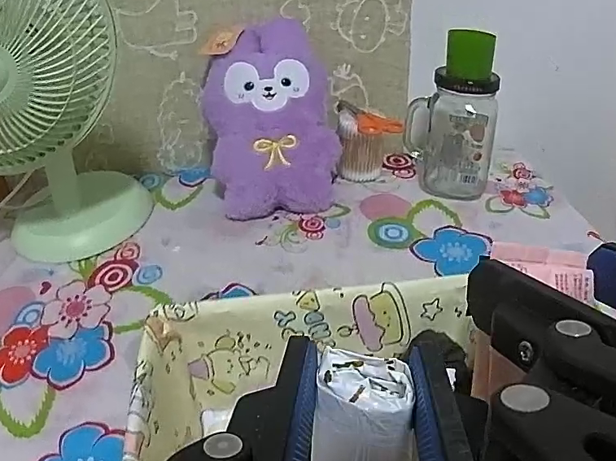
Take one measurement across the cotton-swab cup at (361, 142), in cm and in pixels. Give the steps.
Physical size ≈ 9.1 cm
Endpoints: (349, 181), (372, 110)
Apparent size = √((372 - 349)² + (181 - 110)²) = 75 px
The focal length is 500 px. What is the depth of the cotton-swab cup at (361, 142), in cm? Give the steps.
Distance from the camera = focal length · physical size / apparent size = 500 · 9.1 / 75 = 60.7 cm
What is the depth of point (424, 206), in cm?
55.2
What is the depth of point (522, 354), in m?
0.098
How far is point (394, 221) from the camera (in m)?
0.525
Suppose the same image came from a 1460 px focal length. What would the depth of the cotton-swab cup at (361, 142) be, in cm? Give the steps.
Distance from the camera = focal length · physical size / apparent size = 1460 · 9.1 / 75 = 177.1 cm
